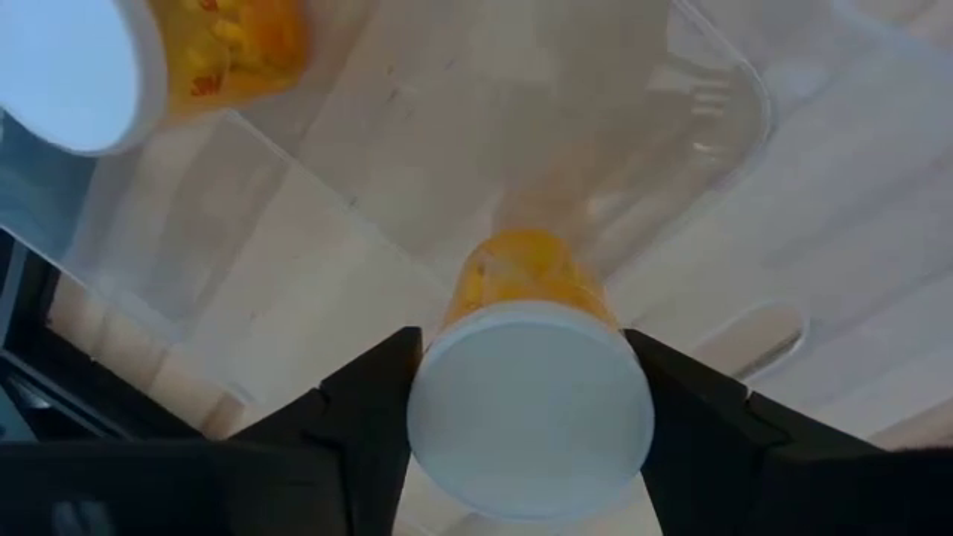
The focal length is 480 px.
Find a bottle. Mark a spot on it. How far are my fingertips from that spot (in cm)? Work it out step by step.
Where the fingertips would meet: at (524, 357), depth: about 11.0 cm
Bottle: at (529, 390), depth: about 8.2 cm
Ahead = object depth - fingertip depth = 8.2 - 11.0 = -2.8 cm
Right of the fingertips: about -0.2 cm
Down from the fingertips: about 0.1 cm
Distance = sqrt(ahead^2 + right^2 + down^2) = sqrt((-2.8)^2 + (-0.2)^2 + 0.1^2) = 2.8 cm
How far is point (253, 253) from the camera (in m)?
0.194
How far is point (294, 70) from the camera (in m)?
0.146
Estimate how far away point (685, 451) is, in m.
0.076
